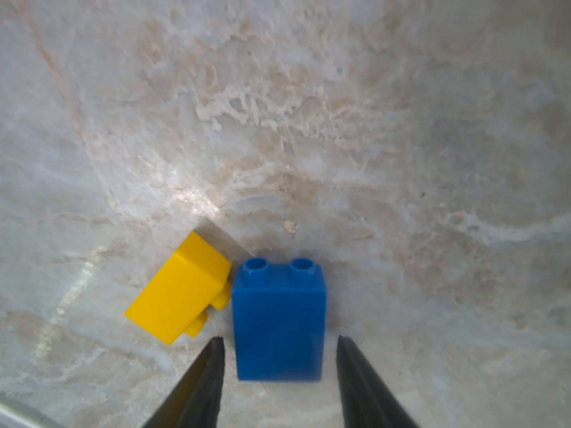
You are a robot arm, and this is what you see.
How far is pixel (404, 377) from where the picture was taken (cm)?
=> It's about 10.9 cm away.
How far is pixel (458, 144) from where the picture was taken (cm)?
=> It's about 7.9 cm away.
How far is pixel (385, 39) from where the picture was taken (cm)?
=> It's about 7.0 cm away.
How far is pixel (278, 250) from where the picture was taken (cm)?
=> It's about 9.0 cm away.
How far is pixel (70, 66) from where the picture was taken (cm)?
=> It's about 7.2 cm away.
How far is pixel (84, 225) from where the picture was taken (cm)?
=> It's about 8.7 cm away.
